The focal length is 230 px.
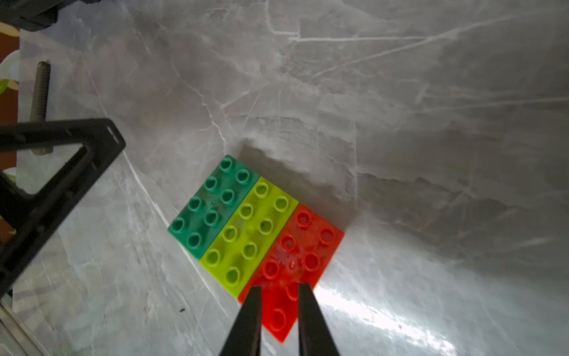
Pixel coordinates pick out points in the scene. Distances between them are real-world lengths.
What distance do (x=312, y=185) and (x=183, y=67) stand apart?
15.5cm

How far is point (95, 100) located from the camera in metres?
0.259

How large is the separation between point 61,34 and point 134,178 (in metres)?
0.238

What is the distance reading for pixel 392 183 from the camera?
0.138 m

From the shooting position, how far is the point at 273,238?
138mm

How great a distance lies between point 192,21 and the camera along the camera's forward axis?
193 mm

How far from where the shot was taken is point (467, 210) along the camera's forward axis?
0.410ft

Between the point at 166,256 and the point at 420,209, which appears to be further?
the point at 166,256

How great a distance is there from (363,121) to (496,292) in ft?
0.351

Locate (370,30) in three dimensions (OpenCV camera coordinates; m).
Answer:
(0.052, -0.084, 0.138)

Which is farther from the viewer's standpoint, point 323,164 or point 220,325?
point 220,325

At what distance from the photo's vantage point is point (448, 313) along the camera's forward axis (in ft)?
0.429

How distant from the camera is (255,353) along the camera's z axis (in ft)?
0.275

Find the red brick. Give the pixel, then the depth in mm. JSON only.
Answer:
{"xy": [297, 249], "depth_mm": 134}

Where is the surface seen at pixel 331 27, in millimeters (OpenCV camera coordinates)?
(30, -92, 147)

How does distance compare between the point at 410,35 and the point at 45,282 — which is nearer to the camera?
the point at 410,35

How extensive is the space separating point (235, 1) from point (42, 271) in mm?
458

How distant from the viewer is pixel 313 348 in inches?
2.63
